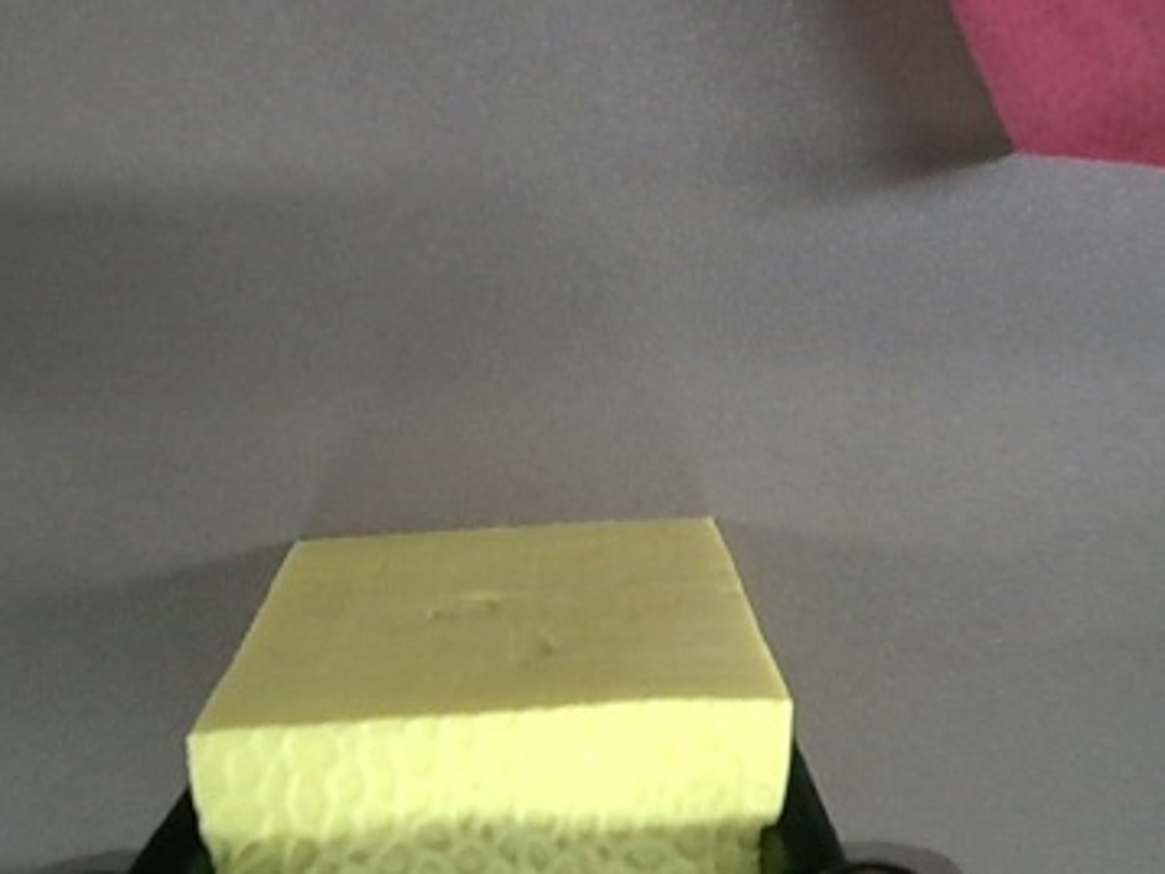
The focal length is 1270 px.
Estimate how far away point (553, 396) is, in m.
0.179
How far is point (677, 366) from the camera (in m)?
0.179
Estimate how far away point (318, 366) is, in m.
0.177
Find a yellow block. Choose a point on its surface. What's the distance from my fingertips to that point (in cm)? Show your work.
Where the fingertips would meet: pixel (508, 771), depth: about 16.4 cm
Yellow block: pixel (494, 748), depth: about 12.3 cm
Ahead = object depth - fingertip depth = 12.3 - 16.4 = -4.1 cm
Right of the fingertips: about 0.1 cm
Down from the fingertips: about -1.7 cm
Straight-line distance = sqrt(ahead^2 + right^2 + down^2) = sqrt((-4.1)^2 + 0.1^2 + (-1.7)^2) = 4.4 cm
